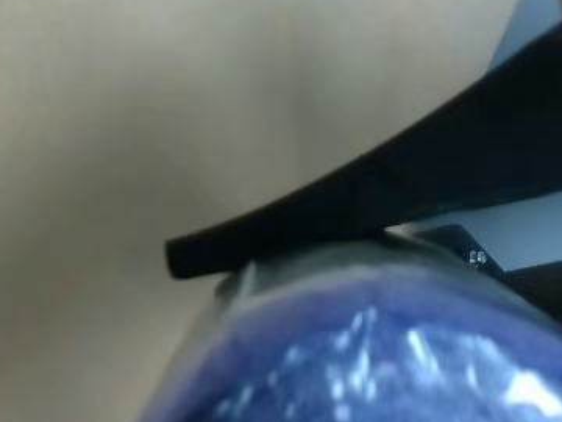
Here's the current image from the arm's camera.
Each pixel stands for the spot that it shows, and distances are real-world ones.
<question>Distance of pixel [311, 63] relative to pixel [41, 322]?</question>
<answer>It's about 154 mm.</answer>
<question>Camera distance of pixel [50, 207]?</question>
<answer>Roughly 315 mm.</answer>
<question>Pixel [311, 63] or pixel [41, 322]: which one is nearer the camera?</question>
<answer>Pixel [41, 322] is nearer.</answer>
<question>Range to pixel [49, 216]?</question>
<answer>Pixel [49, 216] sits about 315 mm away.</answer>
<question>Could you estimate how much farther pixel [344, 89] is from the camera than pixel [52, 203]?</question>
<answer>Approximately 82 mm.</answer>
<question>Does the gap between the lens and pixel [155, 52] exceed 730 mm? (yes/no)</question>
<answer>no</answer>
<question>Can you measure pixel [344, 89] to pixel [50, 207]?</question>
<answer>Looks like 141 mm.</answer>
<question>Please compute the straight-line distance between pixel [155, 52] and pixel [49, 216].</question>
<answer>Around 73 mm, point to point.</answer>
